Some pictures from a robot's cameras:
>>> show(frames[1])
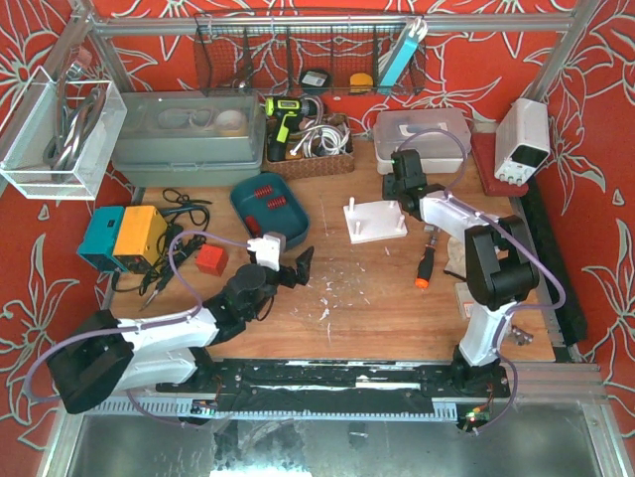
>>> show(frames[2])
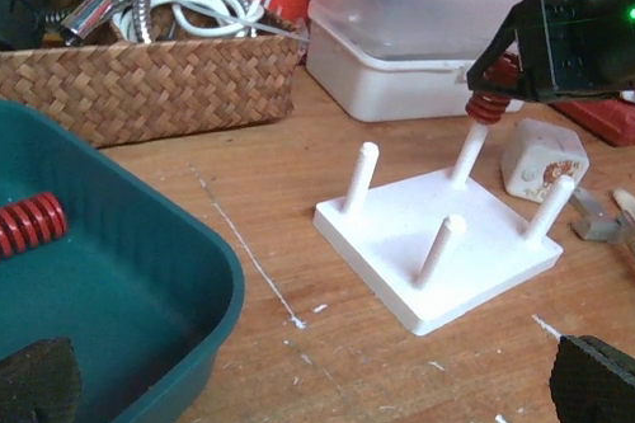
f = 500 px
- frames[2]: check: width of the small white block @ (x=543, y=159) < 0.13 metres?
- Yes.
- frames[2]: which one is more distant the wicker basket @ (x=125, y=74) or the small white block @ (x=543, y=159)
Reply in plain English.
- The small white block lies farther out.
